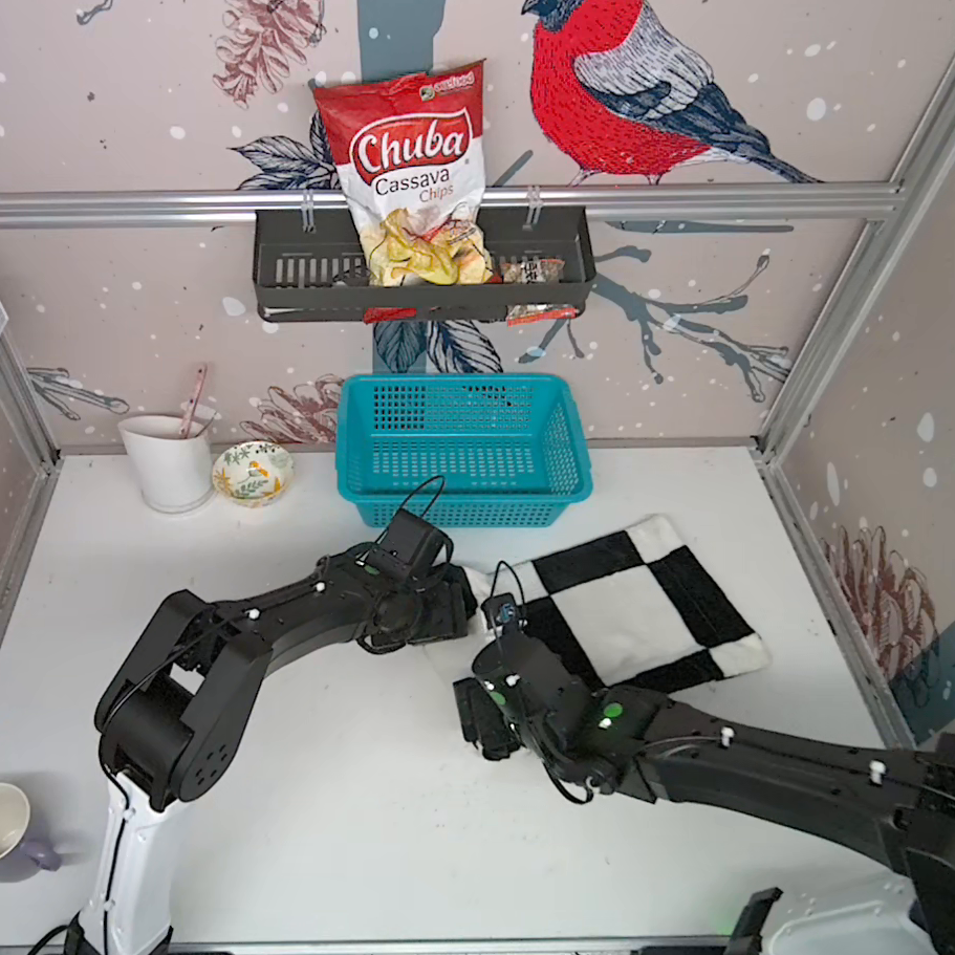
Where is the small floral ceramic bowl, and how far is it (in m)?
(254, 475), 1.193 m
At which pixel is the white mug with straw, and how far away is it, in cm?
(169, 452), 106.2 cm
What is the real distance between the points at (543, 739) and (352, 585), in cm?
21.8
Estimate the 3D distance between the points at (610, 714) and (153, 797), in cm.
36.4
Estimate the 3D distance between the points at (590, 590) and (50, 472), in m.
0.885
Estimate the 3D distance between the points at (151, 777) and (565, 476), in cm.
76.0
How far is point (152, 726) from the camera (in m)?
0.536
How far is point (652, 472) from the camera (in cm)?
120.9
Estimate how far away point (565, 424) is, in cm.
114.2
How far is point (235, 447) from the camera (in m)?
1.172
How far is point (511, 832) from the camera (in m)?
0.854
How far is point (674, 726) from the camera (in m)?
0.582
